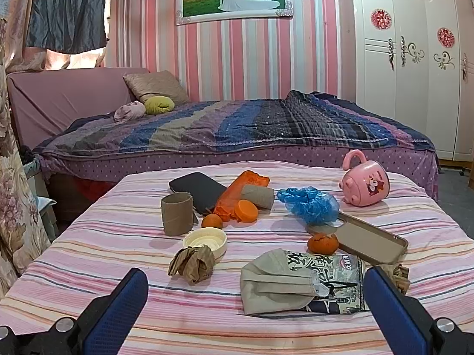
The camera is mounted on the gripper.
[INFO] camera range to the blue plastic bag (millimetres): 387
